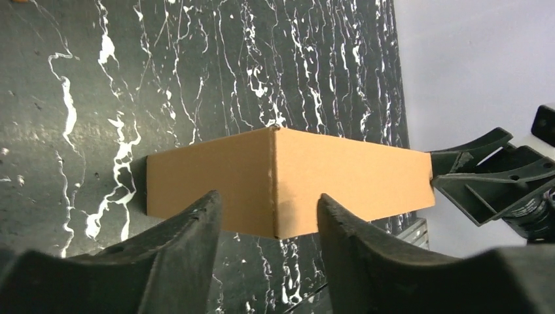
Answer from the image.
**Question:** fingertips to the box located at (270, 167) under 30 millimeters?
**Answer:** Yes

